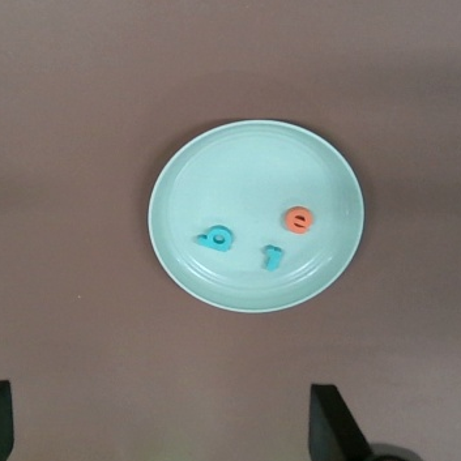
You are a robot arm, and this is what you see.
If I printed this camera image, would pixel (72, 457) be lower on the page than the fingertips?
yes
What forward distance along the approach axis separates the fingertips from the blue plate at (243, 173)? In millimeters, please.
312
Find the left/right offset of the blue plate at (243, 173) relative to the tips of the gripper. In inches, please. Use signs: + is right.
+2.2
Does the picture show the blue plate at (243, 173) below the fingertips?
no
